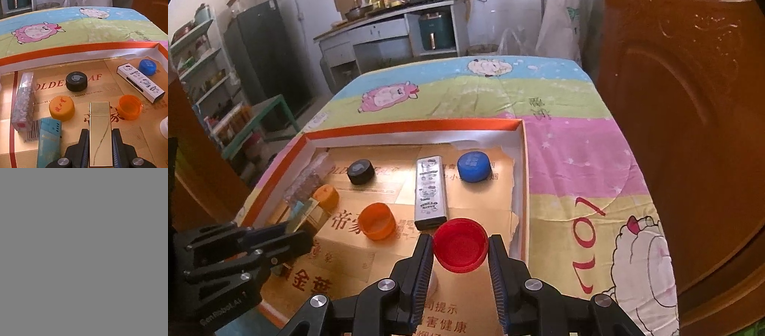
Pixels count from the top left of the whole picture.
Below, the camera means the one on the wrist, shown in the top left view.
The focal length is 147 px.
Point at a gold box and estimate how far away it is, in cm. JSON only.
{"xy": [100, 134], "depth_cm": 11.2}
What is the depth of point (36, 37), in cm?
28.4
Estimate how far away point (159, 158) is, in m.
0.15
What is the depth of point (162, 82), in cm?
22.5
